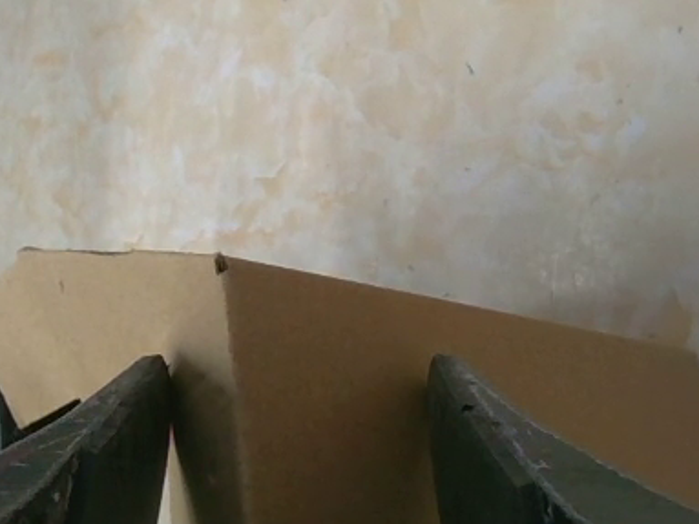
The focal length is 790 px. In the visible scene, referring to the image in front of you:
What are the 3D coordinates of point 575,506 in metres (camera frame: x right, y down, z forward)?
(0.023, 0.024, 0.079)

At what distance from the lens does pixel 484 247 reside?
308 mm

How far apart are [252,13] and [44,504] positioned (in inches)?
14.73

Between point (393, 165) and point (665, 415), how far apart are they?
166 millimetres

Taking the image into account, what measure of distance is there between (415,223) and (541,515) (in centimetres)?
25.8

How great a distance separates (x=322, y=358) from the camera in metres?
0.137

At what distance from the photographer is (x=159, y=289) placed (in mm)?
145

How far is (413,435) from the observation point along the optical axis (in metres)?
0.145

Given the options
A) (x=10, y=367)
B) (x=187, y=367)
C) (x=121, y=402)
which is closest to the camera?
(x=121, y=402)

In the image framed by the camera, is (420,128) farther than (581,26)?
Yes

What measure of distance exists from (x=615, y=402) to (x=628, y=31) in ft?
0.435

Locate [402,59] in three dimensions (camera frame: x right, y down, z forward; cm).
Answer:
(2.2, -8.7, 34.0)

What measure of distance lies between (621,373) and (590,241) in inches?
3.09

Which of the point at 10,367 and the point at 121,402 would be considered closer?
the point at 121,402

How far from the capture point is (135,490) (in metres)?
0.114

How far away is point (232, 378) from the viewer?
12.4 centimetres

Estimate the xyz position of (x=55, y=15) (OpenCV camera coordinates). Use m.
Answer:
(-0.230, -0.192, 0.606)

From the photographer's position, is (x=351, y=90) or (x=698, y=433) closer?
(x=698, y=433)

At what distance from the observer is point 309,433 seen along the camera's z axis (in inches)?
5.11

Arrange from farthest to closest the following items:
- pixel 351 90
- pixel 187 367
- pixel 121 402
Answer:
pixel 351 90
pixel 187 367
pixel 121 402

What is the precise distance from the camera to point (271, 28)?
407 millimetres

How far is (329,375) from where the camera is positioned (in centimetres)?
13.6

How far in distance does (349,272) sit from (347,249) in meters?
0.011
